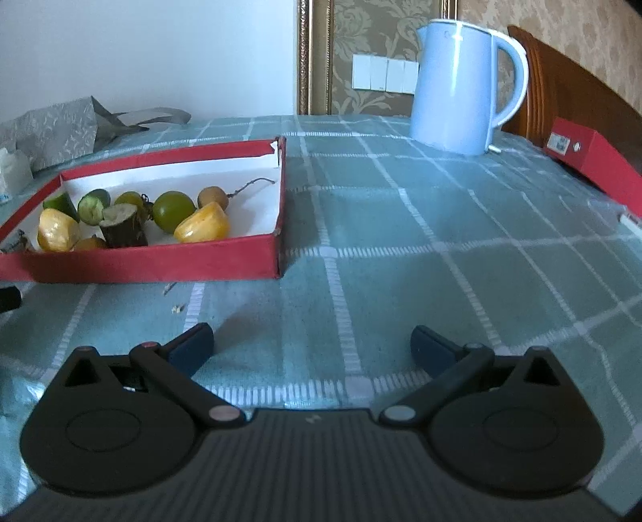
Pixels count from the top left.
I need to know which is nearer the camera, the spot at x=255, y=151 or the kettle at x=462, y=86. the spot at x=255, y=151
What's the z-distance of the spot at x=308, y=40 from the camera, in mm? ~554 millimeters
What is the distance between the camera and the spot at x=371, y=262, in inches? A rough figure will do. ~8 inches
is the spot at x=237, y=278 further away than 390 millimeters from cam no
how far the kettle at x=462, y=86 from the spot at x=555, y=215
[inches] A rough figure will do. ~10 inches
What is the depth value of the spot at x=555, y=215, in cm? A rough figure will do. ~29 centimeters
